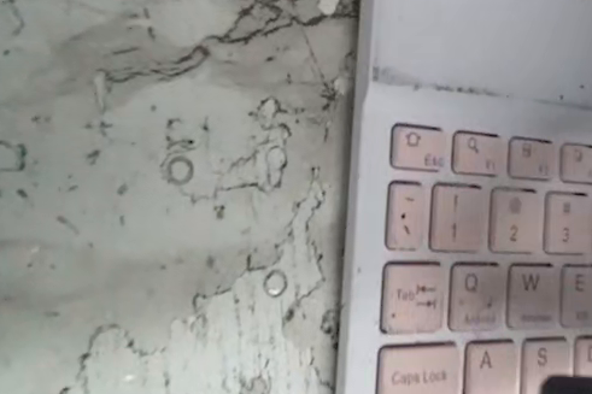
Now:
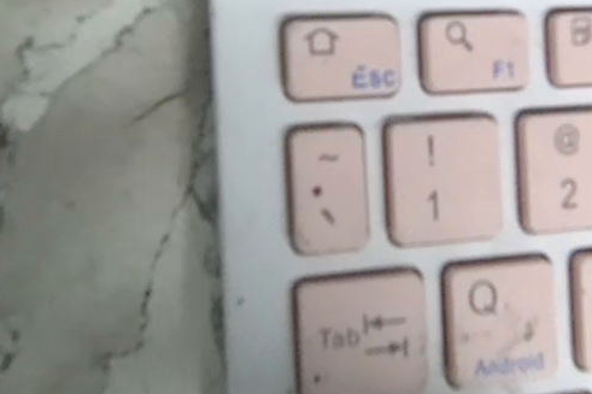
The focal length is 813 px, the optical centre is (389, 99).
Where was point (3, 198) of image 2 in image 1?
[328, 124]
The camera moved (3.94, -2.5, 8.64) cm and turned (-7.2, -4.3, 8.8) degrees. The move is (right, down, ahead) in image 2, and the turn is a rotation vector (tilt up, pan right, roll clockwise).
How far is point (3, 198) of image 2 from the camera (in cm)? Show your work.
Match in image 1: (328, 124)
Lens distortion: small, but non-square pixels can throw off triangulation
Depth ≈ 8.3 cm
